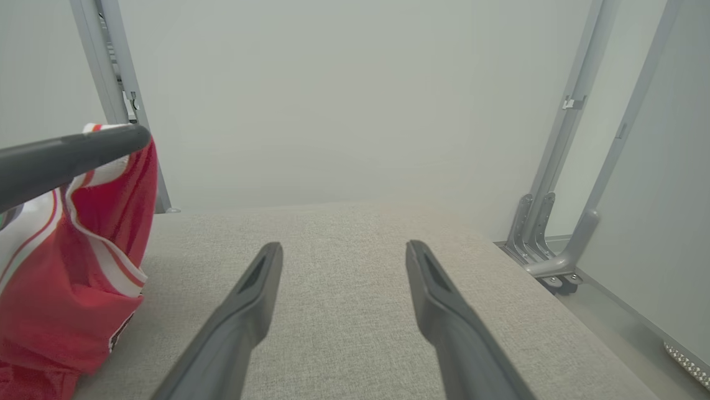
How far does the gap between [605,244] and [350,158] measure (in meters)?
0.649

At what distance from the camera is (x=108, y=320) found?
0.604ft

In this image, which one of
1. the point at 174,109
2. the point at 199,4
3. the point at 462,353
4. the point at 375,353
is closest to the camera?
the point at 462,353

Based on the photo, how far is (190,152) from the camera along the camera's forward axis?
648 mm

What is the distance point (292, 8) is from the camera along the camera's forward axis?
1.873 feet

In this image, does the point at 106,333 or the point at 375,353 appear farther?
the point at 375,353

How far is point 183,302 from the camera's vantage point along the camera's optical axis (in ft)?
0.858

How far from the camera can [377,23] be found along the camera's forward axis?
61.5 centimetres

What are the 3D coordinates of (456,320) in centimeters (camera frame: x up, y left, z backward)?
(-2.9, -2.4, -7.4)

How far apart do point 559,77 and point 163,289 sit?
2.977 feet

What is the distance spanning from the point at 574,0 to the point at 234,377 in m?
0.927

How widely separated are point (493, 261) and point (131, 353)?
0.358 m

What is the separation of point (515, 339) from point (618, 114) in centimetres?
72.5

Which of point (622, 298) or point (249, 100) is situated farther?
point (622, 298)

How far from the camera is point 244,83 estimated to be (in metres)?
0.610

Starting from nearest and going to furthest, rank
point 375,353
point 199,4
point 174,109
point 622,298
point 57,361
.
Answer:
point 57,361 < point 375,353 < point 199,4 < point 174,109 < point 622,298

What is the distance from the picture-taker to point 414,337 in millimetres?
249

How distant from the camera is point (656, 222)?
63.6cm

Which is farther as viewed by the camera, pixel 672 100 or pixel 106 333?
pixel 672 100

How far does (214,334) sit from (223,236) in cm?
32.7

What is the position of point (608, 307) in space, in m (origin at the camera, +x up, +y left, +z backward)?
(-0.278, -0.655, -0.804)

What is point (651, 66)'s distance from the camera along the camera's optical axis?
0.619 metres

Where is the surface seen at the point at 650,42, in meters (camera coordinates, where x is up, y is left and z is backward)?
(0.324, -0.607, -0.626)
